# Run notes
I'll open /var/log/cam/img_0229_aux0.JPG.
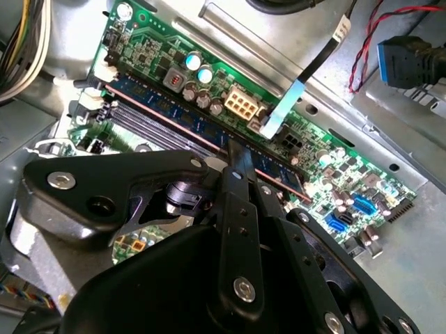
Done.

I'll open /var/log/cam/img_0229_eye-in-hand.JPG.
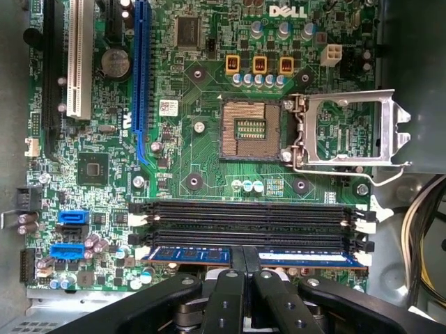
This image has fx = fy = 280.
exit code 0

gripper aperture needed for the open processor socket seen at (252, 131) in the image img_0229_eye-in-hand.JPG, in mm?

40 millimeters

